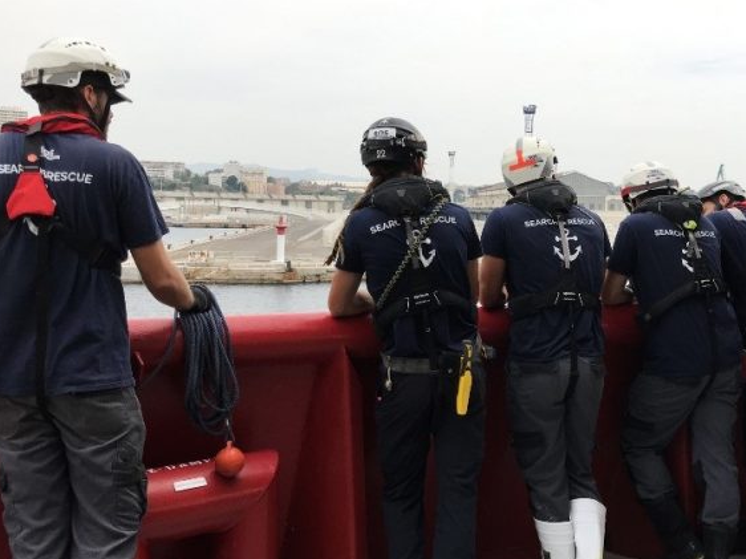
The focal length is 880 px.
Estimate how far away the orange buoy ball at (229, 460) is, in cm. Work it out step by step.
Endpoints: (240, 449), (218, 474)
Actual size ≈ 10.1 cm
Size in pixels = sqrt((240 - 218)^2 + (474 - 449)^2) = 33 px
Depth = focal length * actual size / size in pixels = 880 * 10.1 / 33 = 269.3 cm
